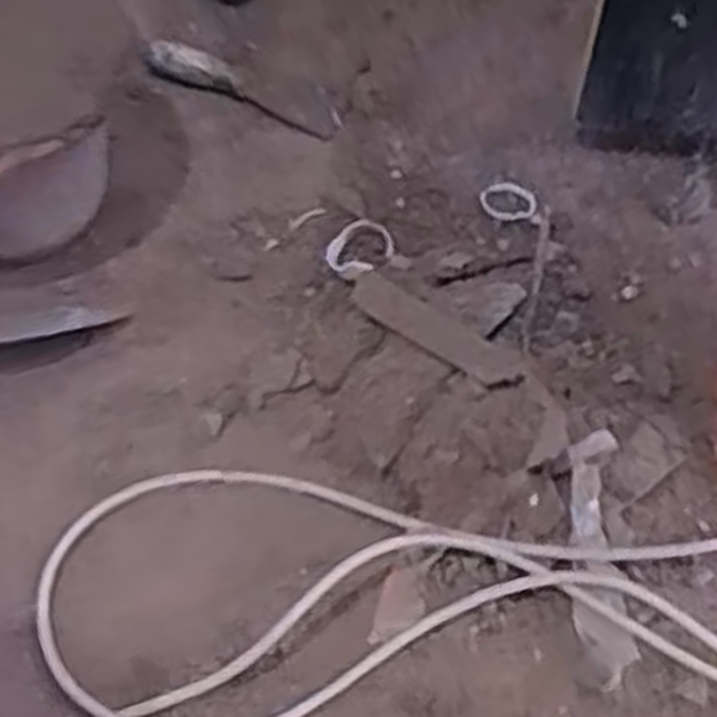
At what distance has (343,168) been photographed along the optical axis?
1011 mm

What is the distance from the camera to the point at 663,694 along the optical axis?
0.78 m

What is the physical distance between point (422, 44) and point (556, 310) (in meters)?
0.36

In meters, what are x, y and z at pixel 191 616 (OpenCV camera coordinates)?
(-0.123, 0.191, 0.806)

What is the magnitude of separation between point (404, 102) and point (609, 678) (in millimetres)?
579

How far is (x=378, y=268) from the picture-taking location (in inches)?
37.28

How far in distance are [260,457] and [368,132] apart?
0.35m

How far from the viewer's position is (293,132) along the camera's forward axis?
104.3 cm

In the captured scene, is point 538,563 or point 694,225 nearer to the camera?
point 538,563

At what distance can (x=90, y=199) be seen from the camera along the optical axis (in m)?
0.92

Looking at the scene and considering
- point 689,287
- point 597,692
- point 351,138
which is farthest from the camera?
point 351,138

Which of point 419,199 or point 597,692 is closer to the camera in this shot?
point 597,692

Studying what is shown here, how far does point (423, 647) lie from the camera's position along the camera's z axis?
2.606ft

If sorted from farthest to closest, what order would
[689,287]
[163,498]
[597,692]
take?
1. [689,287]
2. [163,498]
3. [597,692]

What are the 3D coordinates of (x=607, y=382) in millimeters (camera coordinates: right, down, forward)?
(199, 21, 898)

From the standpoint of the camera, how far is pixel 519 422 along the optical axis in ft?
2.75

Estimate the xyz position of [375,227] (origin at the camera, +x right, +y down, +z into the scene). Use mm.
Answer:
(14, -110, 968)

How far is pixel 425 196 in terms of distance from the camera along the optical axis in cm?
100.6

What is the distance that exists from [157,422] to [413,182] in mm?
324

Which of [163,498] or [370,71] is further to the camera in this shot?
[370,71]

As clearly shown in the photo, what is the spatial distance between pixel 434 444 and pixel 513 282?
0.582 ft

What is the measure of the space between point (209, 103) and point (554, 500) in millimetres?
523

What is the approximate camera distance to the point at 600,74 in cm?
97.3
